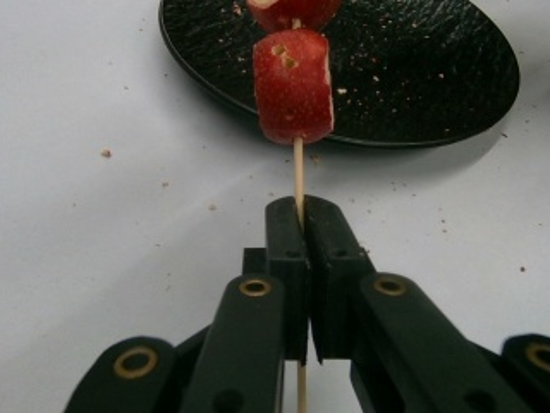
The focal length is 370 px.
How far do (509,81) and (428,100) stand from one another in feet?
0.157

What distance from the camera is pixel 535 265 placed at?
0.539 feet

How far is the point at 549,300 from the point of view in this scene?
0.155m

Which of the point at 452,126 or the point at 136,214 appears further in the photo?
the point at 452,126

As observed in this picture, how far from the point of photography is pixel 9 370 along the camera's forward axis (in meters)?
0.112

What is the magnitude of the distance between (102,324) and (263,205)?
7.7cm

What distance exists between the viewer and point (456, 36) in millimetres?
242

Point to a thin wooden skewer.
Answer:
[298,176]

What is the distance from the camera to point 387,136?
168mm

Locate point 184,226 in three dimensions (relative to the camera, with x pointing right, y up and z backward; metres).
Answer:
(-0.037, -0.008, -0.151)

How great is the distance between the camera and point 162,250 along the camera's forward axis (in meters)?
0.143

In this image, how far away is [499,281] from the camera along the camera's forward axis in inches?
6.18

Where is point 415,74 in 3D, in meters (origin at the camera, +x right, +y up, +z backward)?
(0.081, 0.077, -0.220)

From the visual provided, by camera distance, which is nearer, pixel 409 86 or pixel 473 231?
pixel 473 231

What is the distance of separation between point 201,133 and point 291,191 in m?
0.054

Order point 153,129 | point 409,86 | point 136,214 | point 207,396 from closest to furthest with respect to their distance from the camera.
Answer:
1. point 207,396
2. point 136,214
3. point 153,129
4. point 409,86

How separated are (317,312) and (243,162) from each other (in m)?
0.107

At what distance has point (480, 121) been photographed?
0.600ft
